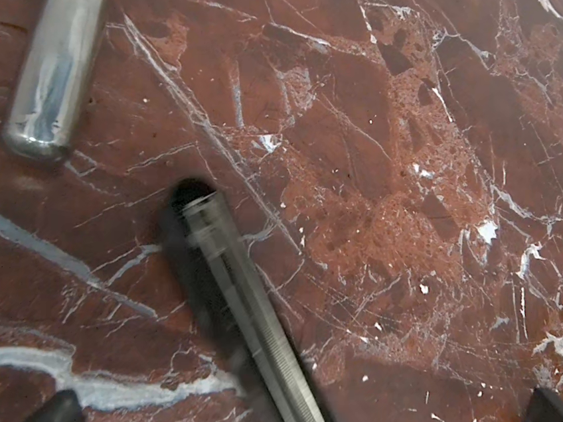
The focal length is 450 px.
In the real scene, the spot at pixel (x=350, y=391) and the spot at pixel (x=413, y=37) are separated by 9.2 inches, point to point.
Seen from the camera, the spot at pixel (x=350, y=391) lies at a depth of 9.1 inches.
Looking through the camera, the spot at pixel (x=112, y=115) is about 8.0 inches away.
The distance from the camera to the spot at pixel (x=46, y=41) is 6.7 inches.
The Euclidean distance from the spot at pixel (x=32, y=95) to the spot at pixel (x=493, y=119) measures 12.6 inches.
